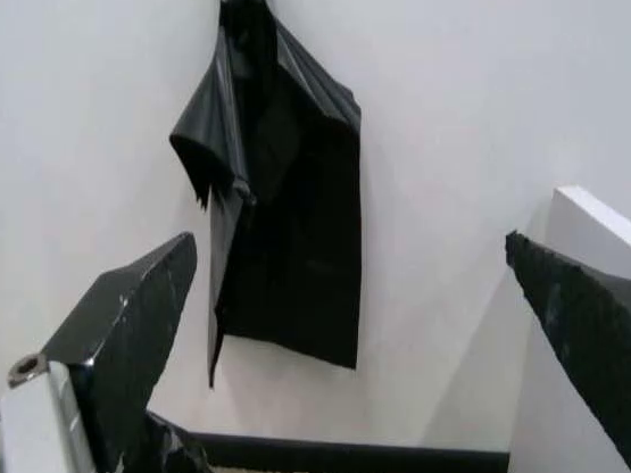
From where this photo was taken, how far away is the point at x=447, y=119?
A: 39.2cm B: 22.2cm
A
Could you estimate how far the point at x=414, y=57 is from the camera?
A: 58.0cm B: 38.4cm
B
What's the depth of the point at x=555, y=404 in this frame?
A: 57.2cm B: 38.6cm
B
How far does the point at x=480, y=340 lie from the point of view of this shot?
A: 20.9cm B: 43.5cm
B
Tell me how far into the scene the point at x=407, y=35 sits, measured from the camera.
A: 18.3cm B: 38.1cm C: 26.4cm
B
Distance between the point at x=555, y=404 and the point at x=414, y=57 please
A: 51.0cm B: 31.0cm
B
